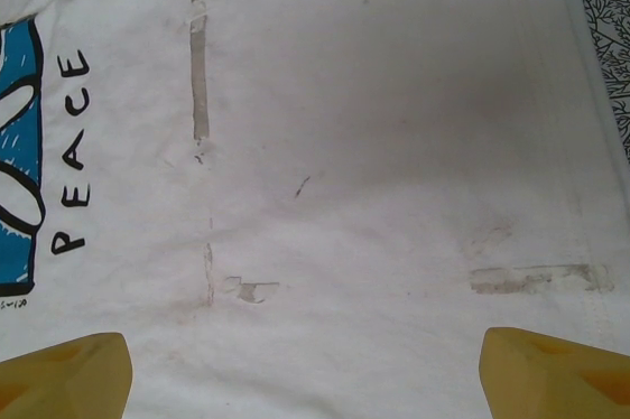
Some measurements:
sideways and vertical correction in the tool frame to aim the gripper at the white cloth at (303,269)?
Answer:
0.1cm right, 5.1cm down
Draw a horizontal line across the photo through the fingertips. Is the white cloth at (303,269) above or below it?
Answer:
above
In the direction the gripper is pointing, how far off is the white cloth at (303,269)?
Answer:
10.0cm
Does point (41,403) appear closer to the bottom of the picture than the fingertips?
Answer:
yes
